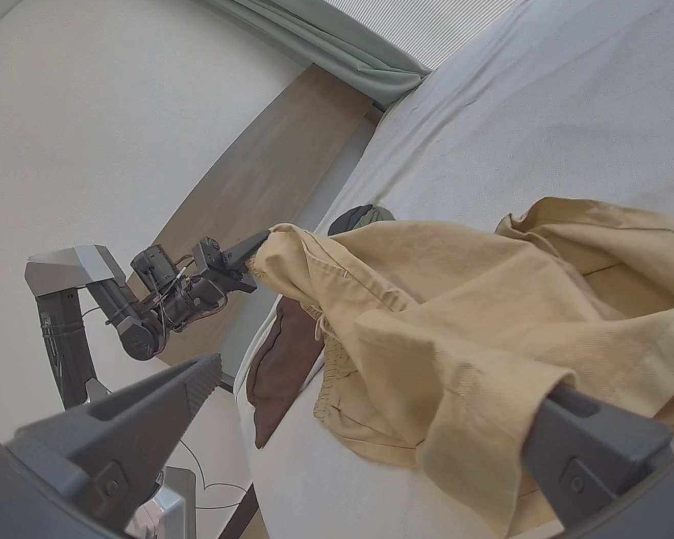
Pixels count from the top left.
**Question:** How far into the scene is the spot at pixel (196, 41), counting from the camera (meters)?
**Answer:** Approx. 0.910 meters.

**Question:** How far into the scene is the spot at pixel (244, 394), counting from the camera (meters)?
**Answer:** Approx. 0.712 meters.

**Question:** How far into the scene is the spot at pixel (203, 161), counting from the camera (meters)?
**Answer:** Approx. 0.931 meters.

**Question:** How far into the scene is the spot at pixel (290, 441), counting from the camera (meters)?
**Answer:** Approx. 0.377 meters.

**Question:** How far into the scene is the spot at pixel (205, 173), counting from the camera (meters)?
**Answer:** Approx. 0.932 meters.

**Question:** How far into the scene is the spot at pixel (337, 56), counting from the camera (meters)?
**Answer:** Approx. 0.958 meters.

